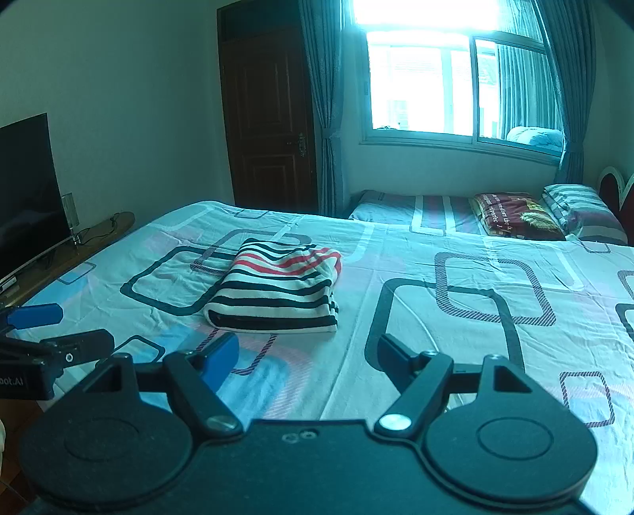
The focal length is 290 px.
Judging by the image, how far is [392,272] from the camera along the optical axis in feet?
1.982

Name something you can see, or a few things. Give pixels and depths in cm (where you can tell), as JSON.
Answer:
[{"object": "dark television", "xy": [24, 194]}, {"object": "wooden stand", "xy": [99, 234], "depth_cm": 141.7}, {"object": "folded garment", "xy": [277, 293], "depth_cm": 48.5}, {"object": "bed sheet", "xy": [456, 317], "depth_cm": 46.0}]

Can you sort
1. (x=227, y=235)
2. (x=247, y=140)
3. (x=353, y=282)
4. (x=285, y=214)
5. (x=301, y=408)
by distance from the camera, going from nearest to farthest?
(x=301, y=408), (x=353, y=282), (x=227, y=235), (x=285, y=214), (x=247, y=140)

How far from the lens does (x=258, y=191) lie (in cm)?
258.6

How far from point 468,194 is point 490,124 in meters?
1.590

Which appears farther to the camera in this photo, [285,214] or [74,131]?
[74,131]

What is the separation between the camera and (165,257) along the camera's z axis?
2.416 feet

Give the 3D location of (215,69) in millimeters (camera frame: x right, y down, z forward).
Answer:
(-863, -1831, 2128)

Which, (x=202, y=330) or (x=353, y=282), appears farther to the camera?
(x=353, y=282)

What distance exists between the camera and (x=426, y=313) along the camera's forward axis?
0.477 metres

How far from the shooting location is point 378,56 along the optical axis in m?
1.812

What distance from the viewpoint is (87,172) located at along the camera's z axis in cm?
143.5

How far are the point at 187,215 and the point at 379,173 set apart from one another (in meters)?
1.605

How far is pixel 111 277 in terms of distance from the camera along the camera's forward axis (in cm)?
63.4

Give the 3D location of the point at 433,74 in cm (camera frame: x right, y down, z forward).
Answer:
(95.0, -150.7, 175.3)

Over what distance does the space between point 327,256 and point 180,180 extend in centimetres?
206.8

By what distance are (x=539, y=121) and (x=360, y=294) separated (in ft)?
11.879

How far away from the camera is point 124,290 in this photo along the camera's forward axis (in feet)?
1.961
